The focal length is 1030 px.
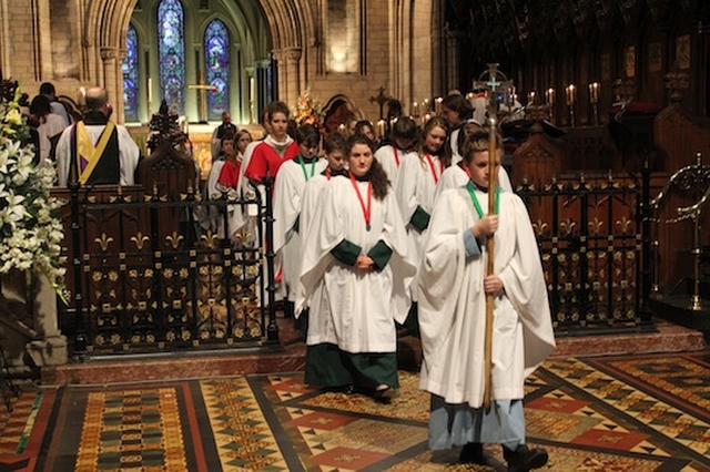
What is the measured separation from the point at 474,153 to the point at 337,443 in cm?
184

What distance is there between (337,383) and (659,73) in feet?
26.3

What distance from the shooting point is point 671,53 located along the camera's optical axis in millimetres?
12781

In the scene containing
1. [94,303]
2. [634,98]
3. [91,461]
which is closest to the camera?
[91,461]

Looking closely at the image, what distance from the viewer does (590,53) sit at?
15.1m

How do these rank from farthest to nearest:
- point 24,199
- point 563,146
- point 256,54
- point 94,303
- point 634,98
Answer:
point 256,54 → point 634,98 → point 563,146 → point 94,303 → point 24,199

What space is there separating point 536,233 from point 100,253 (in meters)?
3.41

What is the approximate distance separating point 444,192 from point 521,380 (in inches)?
39.8

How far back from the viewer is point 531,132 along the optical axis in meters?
9.24

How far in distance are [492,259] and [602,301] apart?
4.50 metres

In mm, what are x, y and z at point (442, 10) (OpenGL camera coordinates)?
(1795, 4654, -21188)

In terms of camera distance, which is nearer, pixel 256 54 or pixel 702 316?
pixel 702 316

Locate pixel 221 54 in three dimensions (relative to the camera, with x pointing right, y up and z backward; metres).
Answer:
(-4.48, 6.07, -34.41)

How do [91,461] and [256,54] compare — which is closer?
[91,461]

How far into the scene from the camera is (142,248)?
7914mm

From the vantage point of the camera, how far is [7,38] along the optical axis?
22625mm

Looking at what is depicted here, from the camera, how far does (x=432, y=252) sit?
511 centimetres

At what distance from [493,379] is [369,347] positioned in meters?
1.70

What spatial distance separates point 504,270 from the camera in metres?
5.02

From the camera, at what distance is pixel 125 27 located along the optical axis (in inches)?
1008

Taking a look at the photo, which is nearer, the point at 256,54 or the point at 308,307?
the point at 308,307

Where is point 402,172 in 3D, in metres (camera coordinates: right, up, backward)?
(0.37, 0.50, -8.11)

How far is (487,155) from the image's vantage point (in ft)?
16.5
